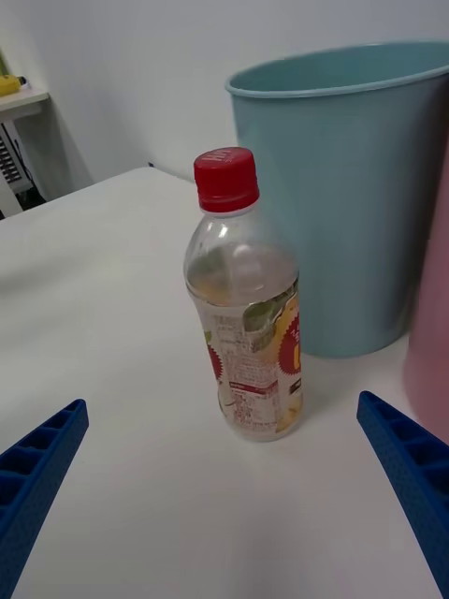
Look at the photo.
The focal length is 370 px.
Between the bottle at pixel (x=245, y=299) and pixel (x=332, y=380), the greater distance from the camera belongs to pixel (x=332, y=380).
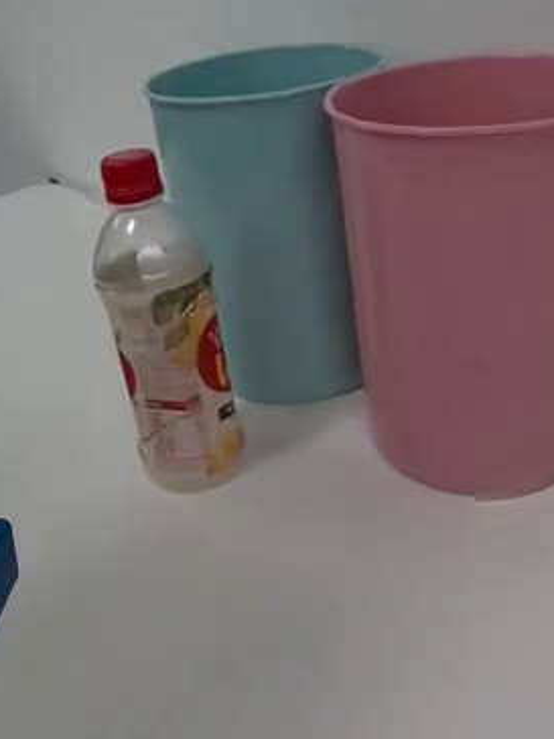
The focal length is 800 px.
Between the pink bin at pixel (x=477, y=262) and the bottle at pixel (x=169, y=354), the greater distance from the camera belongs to the bottle.
